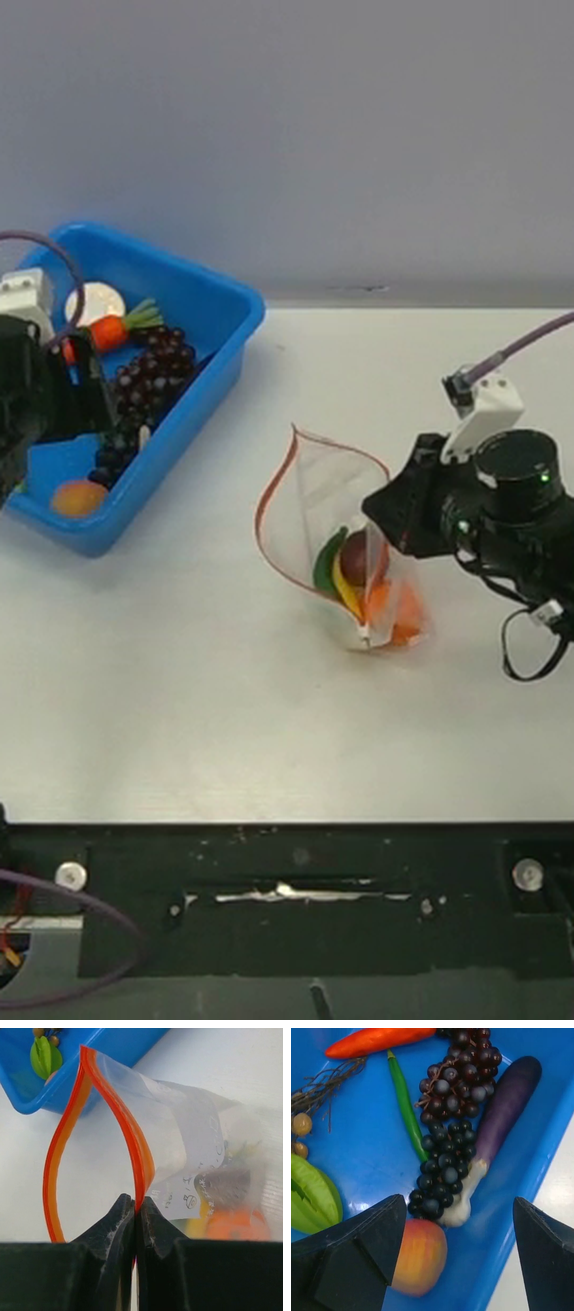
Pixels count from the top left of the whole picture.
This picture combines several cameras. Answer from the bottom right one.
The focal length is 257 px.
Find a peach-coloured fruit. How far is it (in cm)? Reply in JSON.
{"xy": [419, 1257], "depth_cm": 23.9}
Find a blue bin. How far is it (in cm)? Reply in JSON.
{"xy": [360, 1155], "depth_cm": 31.6}
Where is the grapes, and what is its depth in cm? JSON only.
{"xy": [448, 1140], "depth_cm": 29.9}
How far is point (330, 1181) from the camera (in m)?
0.288
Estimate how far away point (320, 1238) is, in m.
0.082
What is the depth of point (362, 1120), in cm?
32.4
